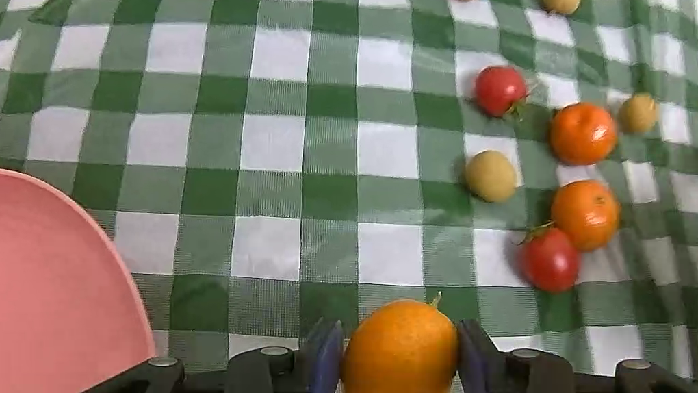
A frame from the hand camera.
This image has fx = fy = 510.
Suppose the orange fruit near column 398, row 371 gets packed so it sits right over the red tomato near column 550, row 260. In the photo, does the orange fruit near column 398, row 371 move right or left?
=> Right
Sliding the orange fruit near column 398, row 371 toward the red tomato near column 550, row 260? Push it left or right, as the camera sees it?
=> Right
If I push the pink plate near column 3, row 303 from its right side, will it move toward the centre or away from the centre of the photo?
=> Away from the centre
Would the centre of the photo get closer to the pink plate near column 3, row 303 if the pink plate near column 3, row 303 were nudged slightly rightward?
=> Yes
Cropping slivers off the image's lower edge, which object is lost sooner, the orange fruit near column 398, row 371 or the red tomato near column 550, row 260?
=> The orange fruit
